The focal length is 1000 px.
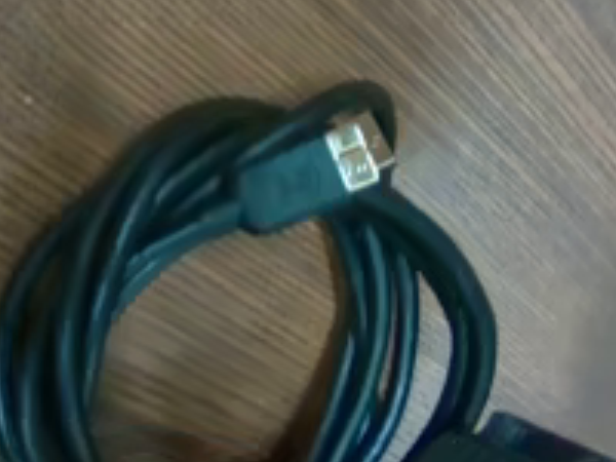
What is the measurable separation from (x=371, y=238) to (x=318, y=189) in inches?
2.23

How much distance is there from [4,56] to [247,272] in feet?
0.29

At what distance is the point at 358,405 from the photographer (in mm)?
266

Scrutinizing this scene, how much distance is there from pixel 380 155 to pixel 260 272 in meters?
0.06

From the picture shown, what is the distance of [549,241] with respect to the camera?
330mm

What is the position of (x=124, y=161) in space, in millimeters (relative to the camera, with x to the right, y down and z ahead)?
(-39, -15, 208)

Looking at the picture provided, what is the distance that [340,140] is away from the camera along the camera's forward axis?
0.20m

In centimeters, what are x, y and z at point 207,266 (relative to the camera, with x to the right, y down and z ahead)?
(-2.5, 0.8, 24.2)

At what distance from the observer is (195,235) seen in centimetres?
20.9

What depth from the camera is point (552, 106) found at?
0.30 metres

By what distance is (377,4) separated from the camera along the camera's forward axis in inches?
9.71

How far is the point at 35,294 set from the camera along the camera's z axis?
20.2cm

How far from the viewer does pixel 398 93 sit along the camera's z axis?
10.37 inches

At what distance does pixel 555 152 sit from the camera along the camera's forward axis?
315mm

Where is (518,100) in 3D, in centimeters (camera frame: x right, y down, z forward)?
(5.6, -3.6, 29.5)
